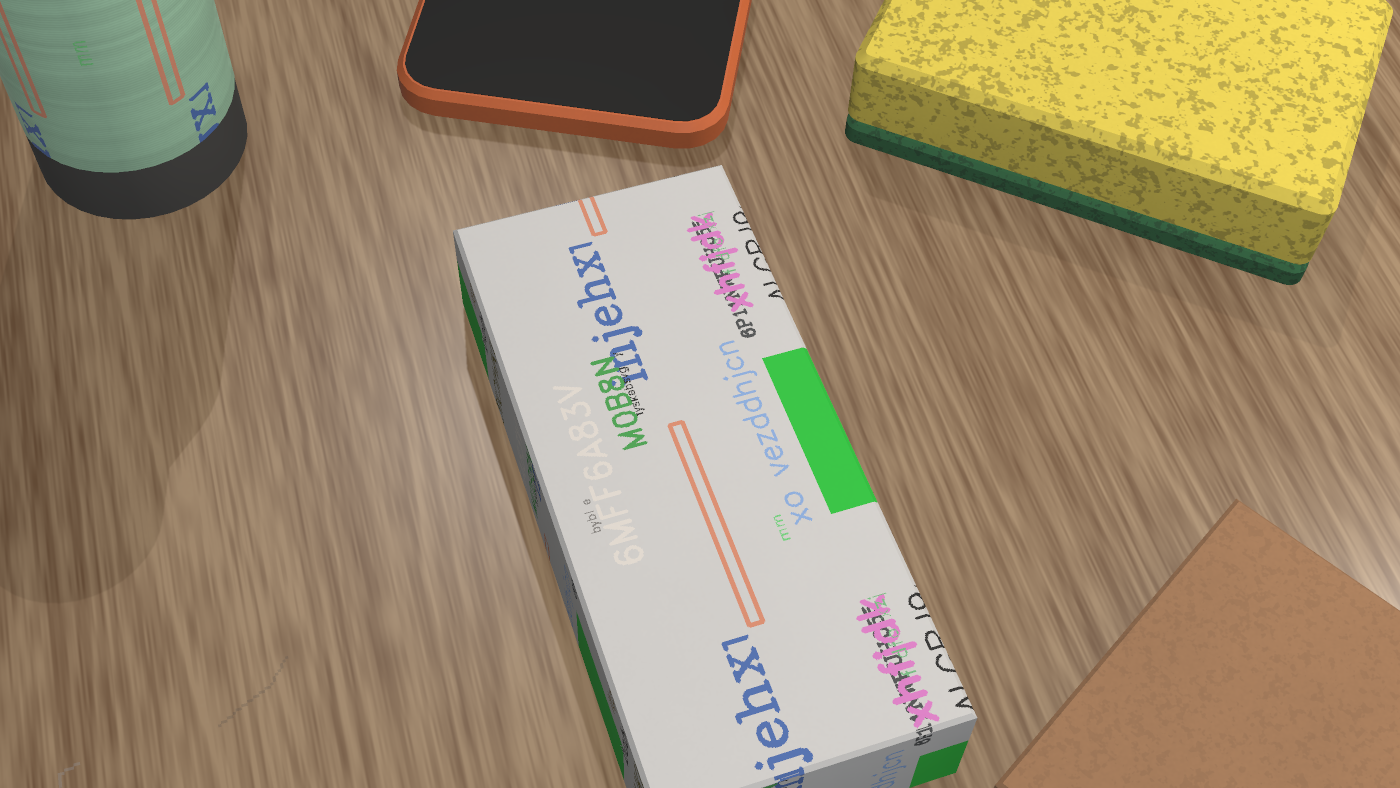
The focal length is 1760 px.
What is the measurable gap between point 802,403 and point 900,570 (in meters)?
0.037

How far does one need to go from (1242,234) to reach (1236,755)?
121 mm

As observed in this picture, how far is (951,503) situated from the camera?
33.7 cm

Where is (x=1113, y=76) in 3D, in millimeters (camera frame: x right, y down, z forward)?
(86, -66, 365)

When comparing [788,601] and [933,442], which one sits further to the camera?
[933,442]

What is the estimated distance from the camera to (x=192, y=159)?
36.4cm

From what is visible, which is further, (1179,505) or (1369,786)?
(1179,505)

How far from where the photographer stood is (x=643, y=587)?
297 millimetres

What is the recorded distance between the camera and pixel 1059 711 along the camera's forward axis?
0.289 metres

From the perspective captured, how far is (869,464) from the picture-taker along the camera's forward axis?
34.1 centimetres

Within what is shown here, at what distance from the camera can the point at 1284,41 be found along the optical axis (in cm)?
37.2

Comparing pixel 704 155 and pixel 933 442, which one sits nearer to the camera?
pixel 933 442

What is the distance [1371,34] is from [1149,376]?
0.301ft

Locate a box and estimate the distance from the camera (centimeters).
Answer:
[704,501], 30.7 centimeters

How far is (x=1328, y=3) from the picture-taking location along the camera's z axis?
37.9cm

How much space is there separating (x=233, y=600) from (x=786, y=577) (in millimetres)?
102

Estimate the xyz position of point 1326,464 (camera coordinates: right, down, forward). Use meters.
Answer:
(0.122, 0.014, 0.344)

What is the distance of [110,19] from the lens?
0.326 meters
